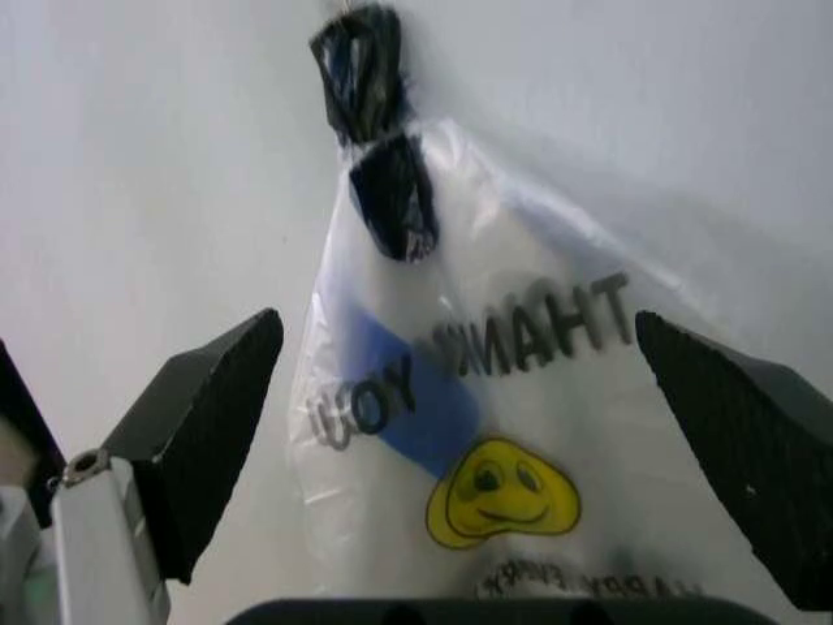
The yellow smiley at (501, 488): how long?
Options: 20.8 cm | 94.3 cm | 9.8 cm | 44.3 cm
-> 9.8 cm
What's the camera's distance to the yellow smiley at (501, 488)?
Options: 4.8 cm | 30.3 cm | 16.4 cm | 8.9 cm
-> 30.3 cm
